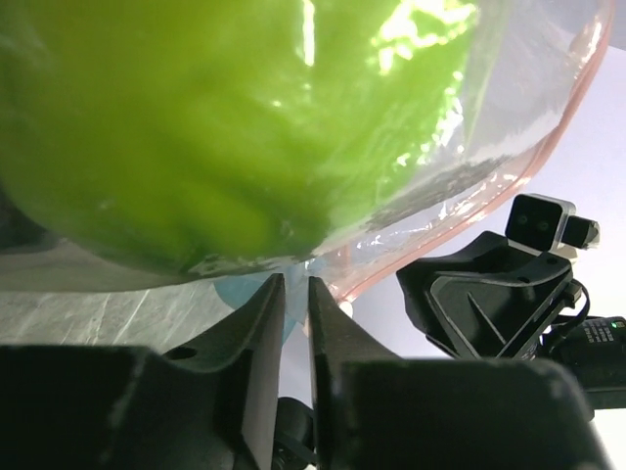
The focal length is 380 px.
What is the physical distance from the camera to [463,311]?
0.24m

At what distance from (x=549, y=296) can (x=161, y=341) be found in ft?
0.94

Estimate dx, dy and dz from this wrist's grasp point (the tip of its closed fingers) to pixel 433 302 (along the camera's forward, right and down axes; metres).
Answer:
(0.077, 0.078, 0.021)

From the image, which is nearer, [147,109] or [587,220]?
[147,109]

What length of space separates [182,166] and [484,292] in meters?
0.23

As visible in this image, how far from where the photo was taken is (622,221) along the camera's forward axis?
685 millimetres

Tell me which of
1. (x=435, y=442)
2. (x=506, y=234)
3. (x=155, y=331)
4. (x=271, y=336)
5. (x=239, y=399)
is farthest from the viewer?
(x=506, y=234)

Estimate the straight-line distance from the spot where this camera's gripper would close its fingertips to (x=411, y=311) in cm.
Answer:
16.0

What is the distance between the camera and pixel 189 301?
1.066 ft

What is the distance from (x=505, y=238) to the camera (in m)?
0.31

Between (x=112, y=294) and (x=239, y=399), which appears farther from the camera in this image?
(x=112, y=294)

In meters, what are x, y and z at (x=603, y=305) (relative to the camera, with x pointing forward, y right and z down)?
(0.697, 0.539, 0.124)

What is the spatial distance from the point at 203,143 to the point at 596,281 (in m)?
0.83

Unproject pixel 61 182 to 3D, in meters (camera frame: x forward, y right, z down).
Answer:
(0.072, -0.048, -0.010)

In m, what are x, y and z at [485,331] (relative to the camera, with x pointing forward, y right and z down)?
(0.255, 0.116, 0.063)

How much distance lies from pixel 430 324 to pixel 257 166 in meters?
0.23

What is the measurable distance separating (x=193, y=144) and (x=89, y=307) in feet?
0.54

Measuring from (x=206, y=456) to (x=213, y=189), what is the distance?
4.9 cm

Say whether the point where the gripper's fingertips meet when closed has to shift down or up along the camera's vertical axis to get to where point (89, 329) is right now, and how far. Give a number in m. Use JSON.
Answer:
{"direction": "down", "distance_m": 0.032}

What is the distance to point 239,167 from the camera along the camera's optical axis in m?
0.08

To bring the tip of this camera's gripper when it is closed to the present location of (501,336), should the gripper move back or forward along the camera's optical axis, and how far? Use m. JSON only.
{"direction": "forward", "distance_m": 0.102}

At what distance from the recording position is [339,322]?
0.10 m

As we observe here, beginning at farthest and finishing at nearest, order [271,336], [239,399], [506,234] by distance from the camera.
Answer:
[506,234]
[271,336]
[239,399]

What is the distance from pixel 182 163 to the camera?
0.244 ft

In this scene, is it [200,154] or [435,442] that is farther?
[200,154]

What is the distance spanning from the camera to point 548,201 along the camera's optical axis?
0.31 meters

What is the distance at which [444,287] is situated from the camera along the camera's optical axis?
22.7 cm
